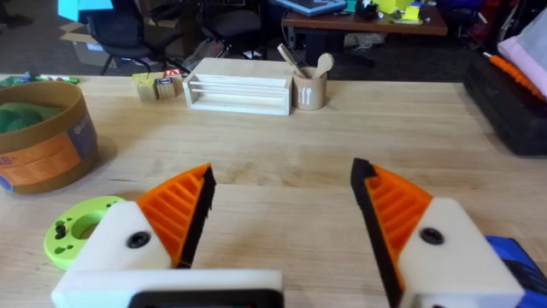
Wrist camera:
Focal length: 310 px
In the actual world, pixel (75, 118) is how far from pixel (493, 85)? No need to be exact.
roughly 64 centimetres
How far back from the lens is pixel (428, 52)? No need to be exact.
That's 295 centimetres.
Pixel (275, 186) — depth? No need to be exact.
Around 43 centimetres.
Please report the distance between the lens and pixel (493, 85). No need to be exact.
53 centimetres, roughly.
camera to pixel (244, 257) distance pls
No need to be exact.
It's about 34 centimetres away.
Estimate the true distance between pixel (109, 105) and pixel (244, 257). No need to be exact.
~44 centimetres
